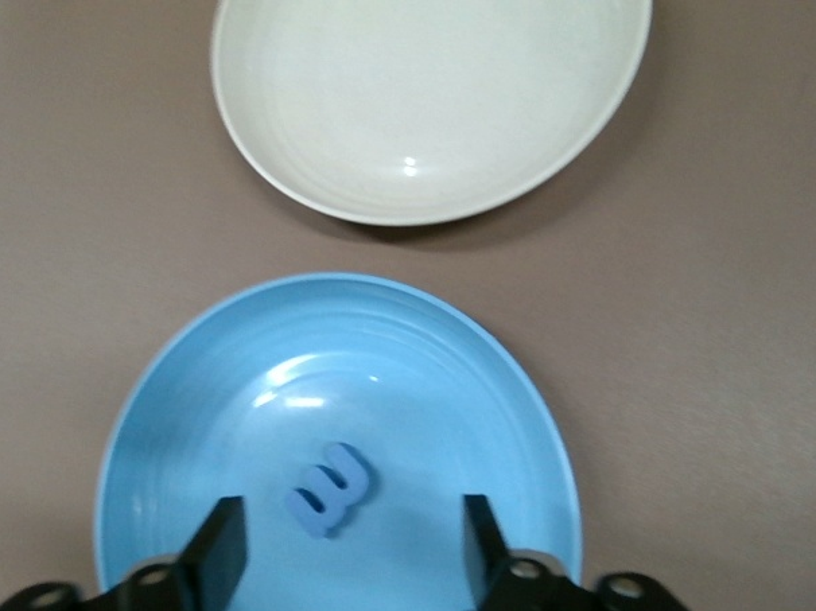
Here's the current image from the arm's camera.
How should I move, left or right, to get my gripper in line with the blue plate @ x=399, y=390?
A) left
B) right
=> B
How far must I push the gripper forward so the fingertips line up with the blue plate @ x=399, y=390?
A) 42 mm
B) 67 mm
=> B
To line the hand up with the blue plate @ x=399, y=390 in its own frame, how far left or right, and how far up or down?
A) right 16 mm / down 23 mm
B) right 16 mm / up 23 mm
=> B
